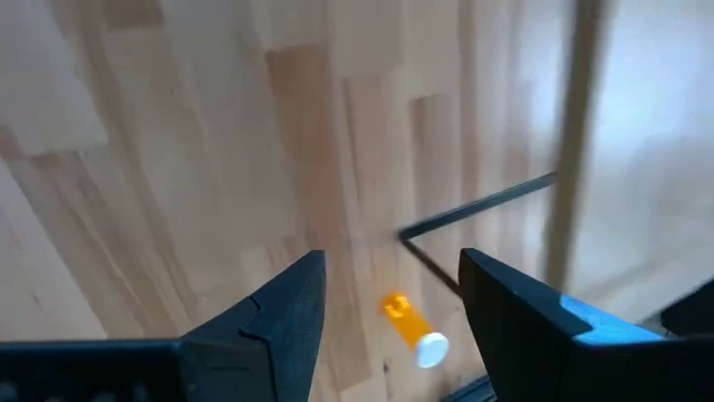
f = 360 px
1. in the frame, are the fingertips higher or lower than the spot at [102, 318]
higher
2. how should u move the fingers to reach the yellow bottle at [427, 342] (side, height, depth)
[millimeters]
right 34 mm, down 128 mm, forward 109 mm
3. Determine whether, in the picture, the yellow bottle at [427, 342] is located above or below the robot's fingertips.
below
